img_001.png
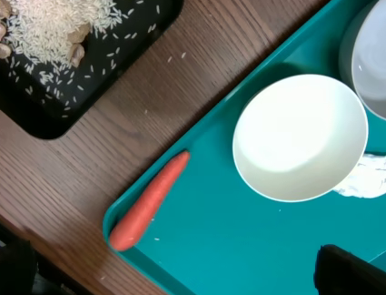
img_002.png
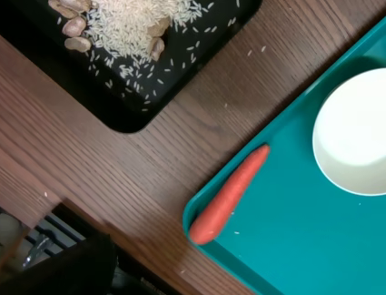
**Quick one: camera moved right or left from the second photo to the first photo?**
right

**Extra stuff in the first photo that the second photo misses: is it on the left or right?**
right

